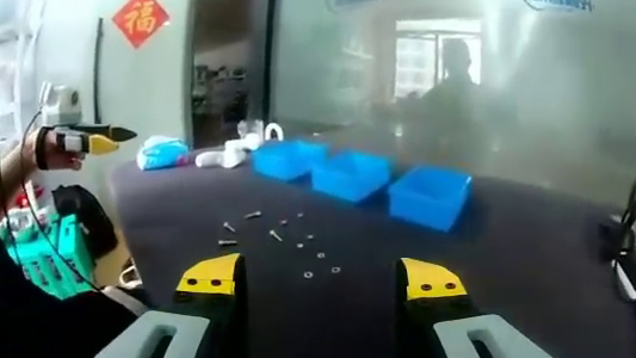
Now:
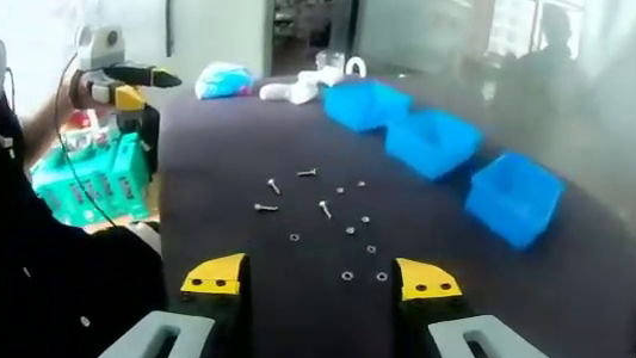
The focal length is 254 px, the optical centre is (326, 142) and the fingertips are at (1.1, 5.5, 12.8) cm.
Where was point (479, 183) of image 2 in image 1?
[396, 191]
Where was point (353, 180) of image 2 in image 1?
[293, 214]
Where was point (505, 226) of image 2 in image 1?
[426, 217]
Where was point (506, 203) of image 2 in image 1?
[424, 200]
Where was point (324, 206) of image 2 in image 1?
[274, 233]
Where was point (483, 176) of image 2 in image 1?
[399, 185]
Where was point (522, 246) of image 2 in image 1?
[445, 228]
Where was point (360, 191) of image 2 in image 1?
[300, 220]
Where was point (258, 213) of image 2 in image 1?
[222, 246]
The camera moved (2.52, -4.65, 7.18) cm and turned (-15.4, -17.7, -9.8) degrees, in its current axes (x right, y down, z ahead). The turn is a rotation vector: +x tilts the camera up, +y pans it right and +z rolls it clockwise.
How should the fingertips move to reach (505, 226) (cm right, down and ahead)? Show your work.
Same point in image 1: (426, 217)
Lens distortion: too large to triangulate
Depth: about 24.5 cm
Right of the camera: about 22.1 cm
Down from the camera: about 10.4 cm
Offset = (right, down, depth) - fingertips = (22.1, 10.4, 24.5) - (1.1, 5.5, 12.8) = (21.0, 4.9, 11.7) cm
If I closed now, would that point be between the fingertips? no
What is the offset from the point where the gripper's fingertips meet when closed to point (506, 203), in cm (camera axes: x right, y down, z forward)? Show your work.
Same point in image 1: (424, 200)
Lens distortion: too large to triangulate
Depth: about 24.1 cm
Right of the camera: about 21.4 cm
Down from the camera: about 7.3 cm
Offset = (right, down, depth) - fingertips = (21.4, 7.3, 24.1) - (1.1, 5.5, 12.8) = (20.3, 1.8, 11.3) cm
If I closed now, would that point be between the fingertips? no
